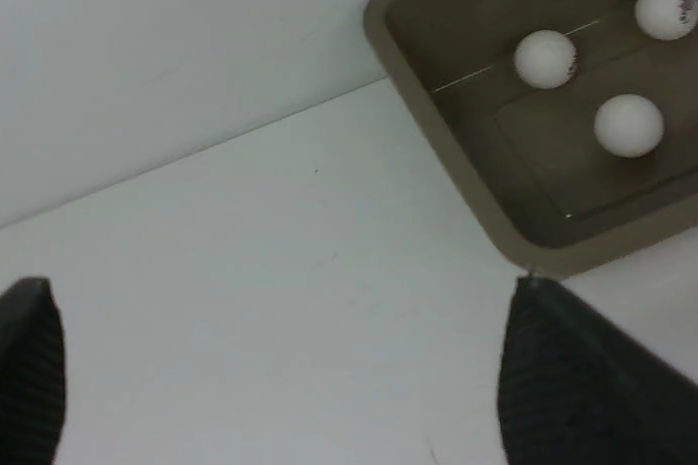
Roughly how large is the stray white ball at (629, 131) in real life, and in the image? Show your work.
True size ≈ 3.9 cm
Edge pixels: (629, 94), (629, 157)
Apparent size = 157 - 94 = 63 px
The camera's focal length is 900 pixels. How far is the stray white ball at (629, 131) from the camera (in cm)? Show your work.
Depth = focal length × true size / apparent size = 900 × 3.9 / 63 = 55.7 cm
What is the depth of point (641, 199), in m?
0.562
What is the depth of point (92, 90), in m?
0.570
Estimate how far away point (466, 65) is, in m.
0.631
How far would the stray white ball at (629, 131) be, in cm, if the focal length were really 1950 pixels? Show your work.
Depth = focal length × true size / apparent size = 1950 × 3.9 / 63 = 120.7 cm
